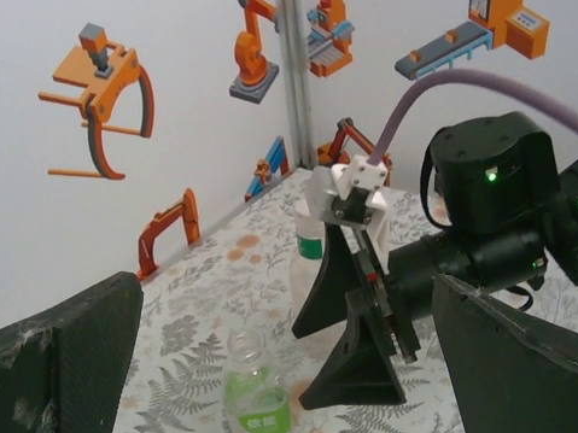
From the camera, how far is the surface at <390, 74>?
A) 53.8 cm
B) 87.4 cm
B
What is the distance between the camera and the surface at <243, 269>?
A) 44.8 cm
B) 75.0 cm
B
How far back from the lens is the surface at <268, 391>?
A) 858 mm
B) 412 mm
B
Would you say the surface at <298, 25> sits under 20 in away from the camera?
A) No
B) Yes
A
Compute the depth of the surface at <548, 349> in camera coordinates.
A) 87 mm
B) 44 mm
A
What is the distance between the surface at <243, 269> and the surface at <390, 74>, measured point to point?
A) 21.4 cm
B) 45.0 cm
B
